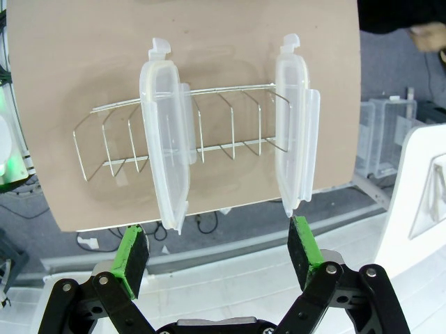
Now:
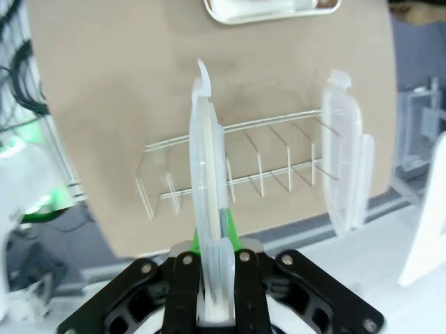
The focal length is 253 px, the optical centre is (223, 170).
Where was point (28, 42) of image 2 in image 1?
[4, 12]
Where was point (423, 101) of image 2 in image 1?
[398, 109]
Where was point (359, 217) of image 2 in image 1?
[308, 188]
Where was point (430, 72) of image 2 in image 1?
[407, 82]
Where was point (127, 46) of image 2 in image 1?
[88, 9]
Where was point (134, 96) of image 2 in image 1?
[87, 57]
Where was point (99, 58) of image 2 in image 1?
[61, 20]
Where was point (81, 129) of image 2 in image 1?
[35, 89]
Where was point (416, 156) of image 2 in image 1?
[388, 165]
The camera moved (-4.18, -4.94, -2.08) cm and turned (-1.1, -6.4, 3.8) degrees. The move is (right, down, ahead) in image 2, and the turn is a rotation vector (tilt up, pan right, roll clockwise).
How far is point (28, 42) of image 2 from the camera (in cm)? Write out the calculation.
Match in image 1: (4, 12)
Lens distortion: too large to triangulate
Estimated depth ≈ 35.5 cm
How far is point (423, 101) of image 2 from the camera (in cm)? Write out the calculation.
Match in image 1: (398, 109)
Lens distortion: too large to triangulate
Estimated depth ≈ 135.2 cm
